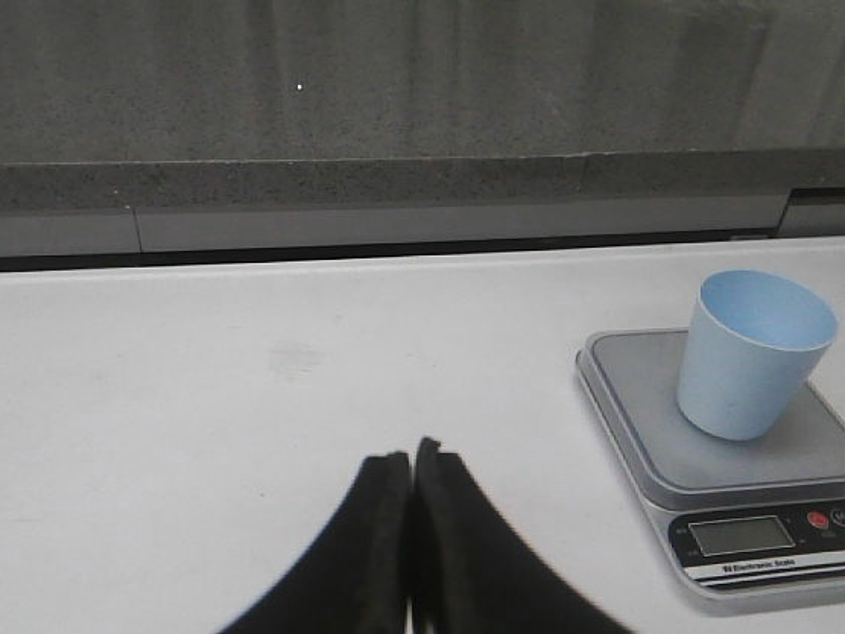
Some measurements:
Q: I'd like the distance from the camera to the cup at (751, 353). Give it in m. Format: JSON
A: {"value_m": 0.401}
